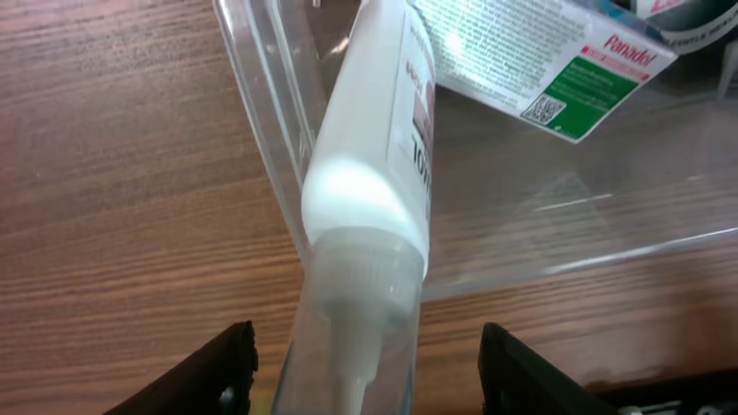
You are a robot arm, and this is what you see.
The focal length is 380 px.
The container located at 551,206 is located 18.8 cm from the end effector's fingertips.
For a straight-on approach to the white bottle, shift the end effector 0.0 cm right and 4.1 cm up.
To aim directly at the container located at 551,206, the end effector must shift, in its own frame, down.
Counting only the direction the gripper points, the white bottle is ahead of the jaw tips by 0.7 cm.
